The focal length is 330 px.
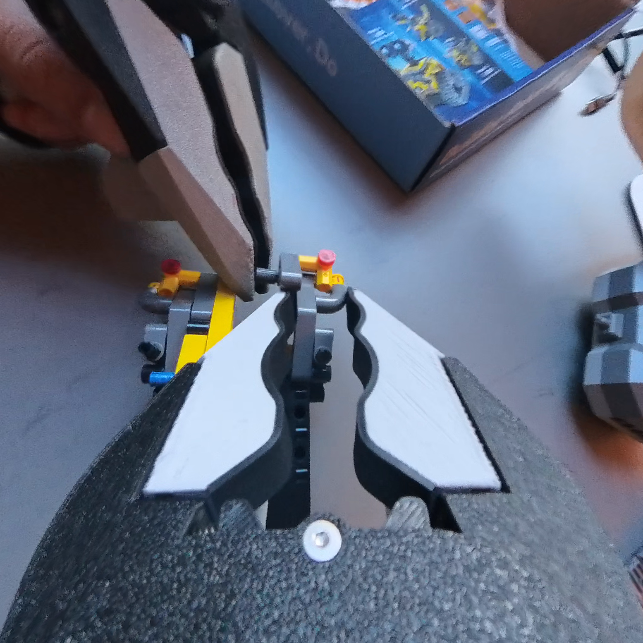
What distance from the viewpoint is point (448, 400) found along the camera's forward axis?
82 millimetres

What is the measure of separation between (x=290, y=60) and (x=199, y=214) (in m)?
0.18

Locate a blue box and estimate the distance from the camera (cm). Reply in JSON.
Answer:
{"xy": [357, 72], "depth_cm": 19.9}

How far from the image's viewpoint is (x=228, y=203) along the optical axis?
0.13m

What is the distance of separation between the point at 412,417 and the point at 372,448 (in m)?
0.01

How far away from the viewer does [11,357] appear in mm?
154

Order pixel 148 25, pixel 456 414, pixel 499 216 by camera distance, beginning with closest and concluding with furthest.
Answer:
pixel 456 414, pixel 148 25, pixel 499 216

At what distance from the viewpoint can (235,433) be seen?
0.239ft

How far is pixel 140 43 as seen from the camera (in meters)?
0.10

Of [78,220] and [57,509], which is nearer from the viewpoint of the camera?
[57,509]

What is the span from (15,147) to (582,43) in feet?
1.15

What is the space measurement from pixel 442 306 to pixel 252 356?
0.485ft

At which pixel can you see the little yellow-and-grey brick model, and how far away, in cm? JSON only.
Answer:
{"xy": [202, 317], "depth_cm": 13.7}

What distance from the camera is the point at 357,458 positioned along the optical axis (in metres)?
0.08

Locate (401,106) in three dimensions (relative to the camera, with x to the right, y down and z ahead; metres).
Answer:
(0.046, -0.121, 0.190)

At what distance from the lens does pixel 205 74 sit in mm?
134

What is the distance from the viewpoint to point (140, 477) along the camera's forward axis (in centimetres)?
6.4

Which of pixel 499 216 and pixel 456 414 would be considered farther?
pixel 499 216

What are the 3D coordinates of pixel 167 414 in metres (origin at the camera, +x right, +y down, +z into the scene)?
(-0.036, 0.022, 0.078)
